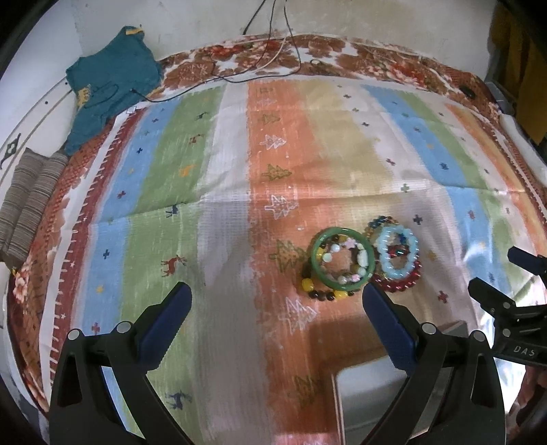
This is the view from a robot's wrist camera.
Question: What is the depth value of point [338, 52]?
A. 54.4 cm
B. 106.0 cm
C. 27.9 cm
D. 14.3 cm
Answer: A

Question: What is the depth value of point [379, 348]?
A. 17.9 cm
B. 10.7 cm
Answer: A

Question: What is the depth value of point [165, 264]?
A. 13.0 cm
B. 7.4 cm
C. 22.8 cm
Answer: C

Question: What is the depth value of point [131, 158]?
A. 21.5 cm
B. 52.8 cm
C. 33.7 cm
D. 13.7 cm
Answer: C

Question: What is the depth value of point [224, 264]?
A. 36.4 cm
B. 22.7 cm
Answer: B

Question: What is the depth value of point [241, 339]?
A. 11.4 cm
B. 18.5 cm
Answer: B

